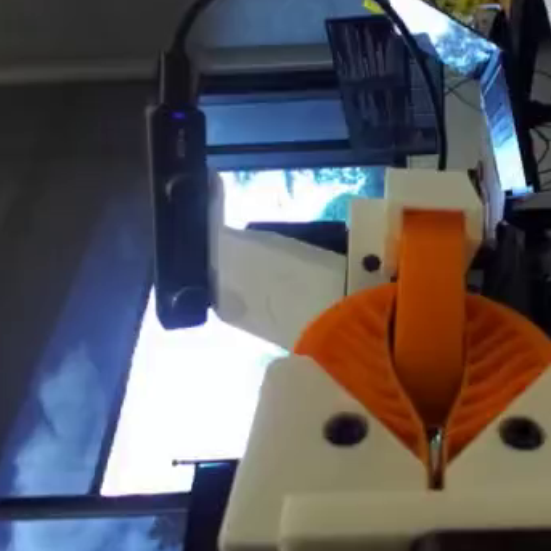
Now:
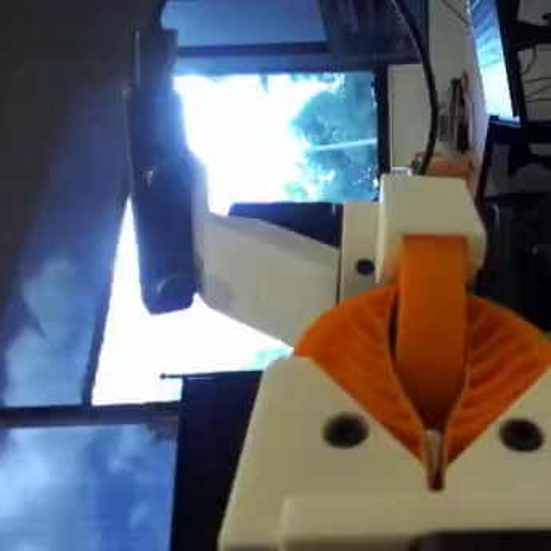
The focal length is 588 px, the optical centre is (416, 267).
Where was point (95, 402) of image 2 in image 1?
[105, 492]
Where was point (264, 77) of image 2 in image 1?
[289, 176]
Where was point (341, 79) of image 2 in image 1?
[363, 180]
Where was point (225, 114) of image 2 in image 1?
[251, 207]
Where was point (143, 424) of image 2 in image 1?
[152, 517]
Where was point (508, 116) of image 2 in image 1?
[521, 187]
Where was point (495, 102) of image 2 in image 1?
[509, 176]
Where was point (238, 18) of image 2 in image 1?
[267, 119]
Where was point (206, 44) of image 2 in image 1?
[235, 142]
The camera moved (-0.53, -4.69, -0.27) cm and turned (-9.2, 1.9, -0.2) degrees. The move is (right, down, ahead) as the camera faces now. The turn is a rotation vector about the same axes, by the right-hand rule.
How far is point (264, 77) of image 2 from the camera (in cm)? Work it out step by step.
Match in image 1: (289, 176)
Lens distortion: small
Corrected for the turn = (289, 176) rotated by (9.2, -1.9, 0.2) degrees = (263, 74)
Shift in y = 74 - 77 = -3 px, too small to triangulate
Depth by eye ≈ 370.9 cm
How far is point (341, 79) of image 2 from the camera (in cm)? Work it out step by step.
Match in image 1: (363, 180)
Lens distortion: small
Corrected for the turn = (363, 180) rotated by (9.2, -1.9, 0.2) degrees = (341, 80)
Shift in y = 80 - 79 = 1 px, too small to triangulate
Depth by eye ≈ 368.7 cm
